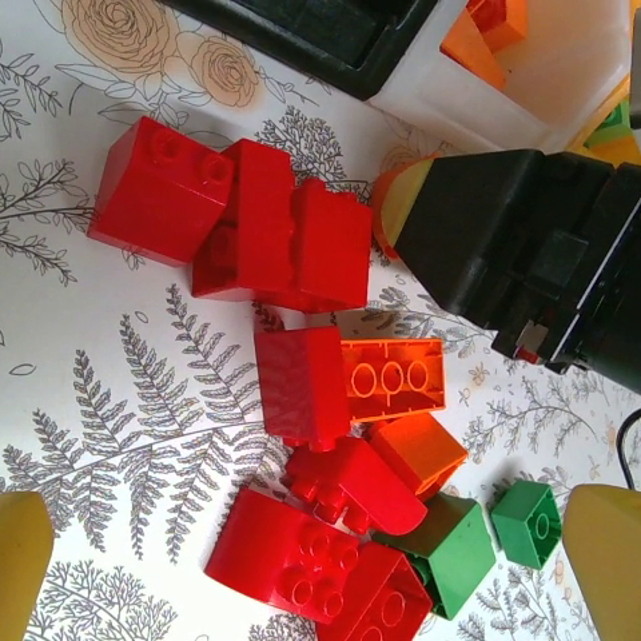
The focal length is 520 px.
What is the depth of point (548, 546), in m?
0.28
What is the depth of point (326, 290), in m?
0.18
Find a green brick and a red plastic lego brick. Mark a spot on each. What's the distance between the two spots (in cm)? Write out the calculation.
Green brick: at (528, 524), depth ≈ 27.3 cm
Red plastic lego brick: at (166, 183), depth ≈ 15.0 cm
Gap in the image plane ≈ 21.7 cm
Depth gap = 27.3 - 15.0 = 12.3 cm
Straight-line distance = √(gap in the image plane² + depth gap²) = √(21.7² + 12.3²) = 24.9 cm
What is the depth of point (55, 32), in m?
0.16
